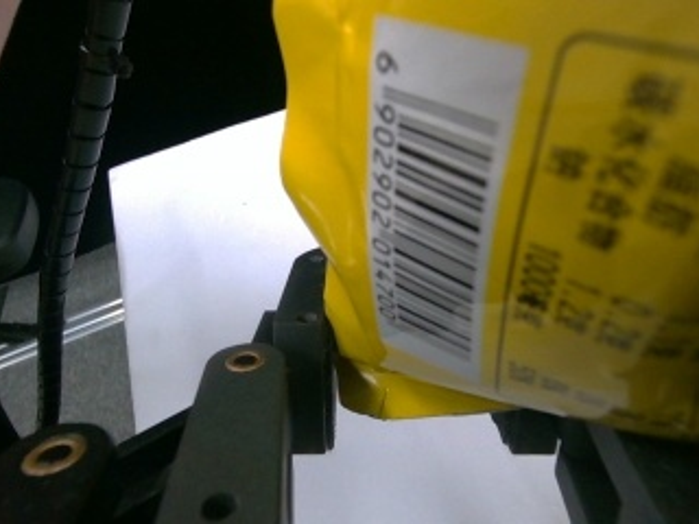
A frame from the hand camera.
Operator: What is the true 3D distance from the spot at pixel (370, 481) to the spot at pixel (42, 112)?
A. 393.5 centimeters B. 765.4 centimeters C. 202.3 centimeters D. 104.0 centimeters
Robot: D.
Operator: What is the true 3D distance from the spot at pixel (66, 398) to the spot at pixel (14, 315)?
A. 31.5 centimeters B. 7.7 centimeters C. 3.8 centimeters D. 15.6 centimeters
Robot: A.
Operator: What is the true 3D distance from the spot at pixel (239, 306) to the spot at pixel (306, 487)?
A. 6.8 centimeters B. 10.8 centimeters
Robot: B.
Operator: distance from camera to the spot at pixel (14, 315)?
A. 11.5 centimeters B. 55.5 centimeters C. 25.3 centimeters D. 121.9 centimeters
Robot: D.
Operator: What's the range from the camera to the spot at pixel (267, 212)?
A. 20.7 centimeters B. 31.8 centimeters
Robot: B.
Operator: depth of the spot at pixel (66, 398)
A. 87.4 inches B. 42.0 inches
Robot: B.
